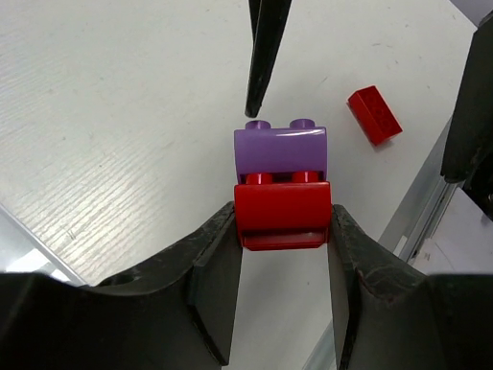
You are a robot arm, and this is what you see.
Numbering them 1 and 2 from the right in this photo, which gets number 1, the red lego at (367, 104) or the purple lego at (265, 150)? the red lego
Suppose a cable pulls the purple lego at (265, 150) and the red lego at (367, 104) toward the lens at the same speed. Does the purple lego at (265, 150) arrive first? yes
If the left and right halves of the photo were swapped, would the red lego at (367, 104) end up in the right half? no
